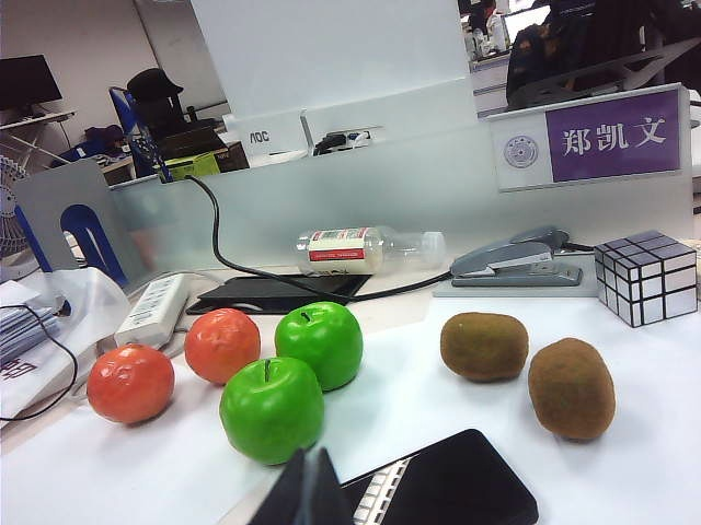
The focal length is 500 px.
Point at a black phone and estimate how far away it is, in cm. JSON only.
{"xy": [456, 480], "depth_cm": 31.8}
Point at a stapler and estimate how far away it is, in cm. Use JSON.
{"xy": [517, 261], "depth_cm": 52.9}
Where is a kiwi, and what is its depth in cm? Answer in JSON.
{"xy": [483, 345], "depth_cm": 39.1}
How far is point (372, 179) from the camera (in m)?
0.661
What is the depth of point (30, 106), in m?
3.550
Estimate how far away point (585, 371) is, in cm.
31.5
